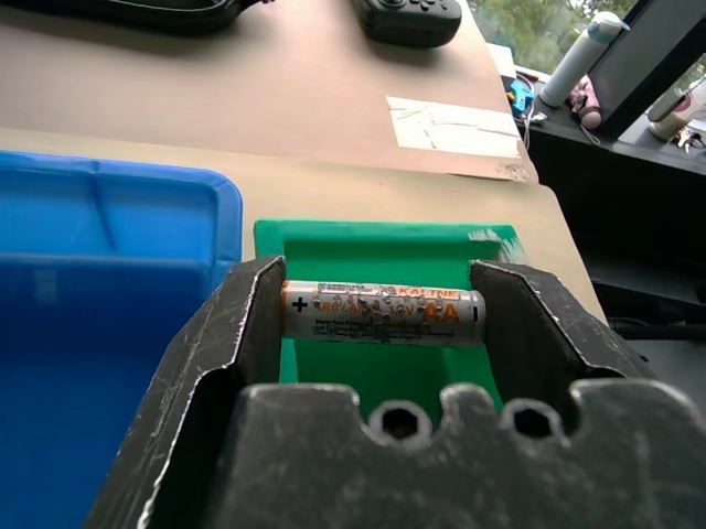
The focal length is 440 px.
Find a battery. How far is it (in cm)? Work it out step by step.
Location: (382, 313)
Opposite edges: (381, 342), (384, 285)
Size in the image = √((384 − 381)² + (342 − 285)²) = 57 px
Physical size ≈ 1.3 cm
Depth = focal length × physical size ÷ size in the image = 440 × 1.3 ÷ 57 = 10.0 cm
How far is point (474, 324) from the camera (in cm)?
9.7
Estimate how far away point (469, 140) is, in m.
0.337
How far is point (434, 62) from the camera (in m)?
0.387
